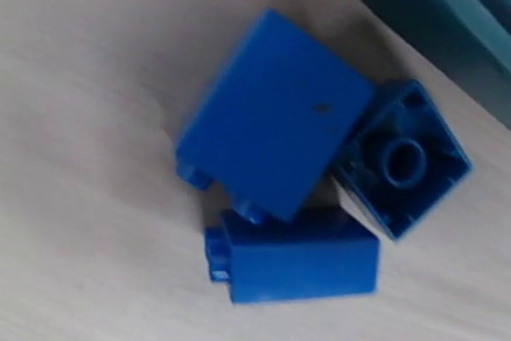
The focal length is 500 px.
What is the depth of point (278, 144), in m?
0.112
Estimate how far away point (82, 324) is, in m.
0.141
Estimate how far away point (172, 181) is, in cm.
13.9
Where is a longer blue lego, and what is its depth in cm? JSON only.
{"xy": [403, 158], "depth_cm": 13.4}
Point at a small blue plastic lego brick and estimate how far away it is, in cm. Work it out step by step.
Pixel: (282, 104)
Endpoints: (228, 190), (322, 45)
Apparent size = sqrt((322 - 228)^2 + (190 - 45)^2) = 173 px
Real size: about 4.0 cm
Distance from the camera = focal length * real size / apparent size = 500 * 4.0 / 173 = 11.6 cm
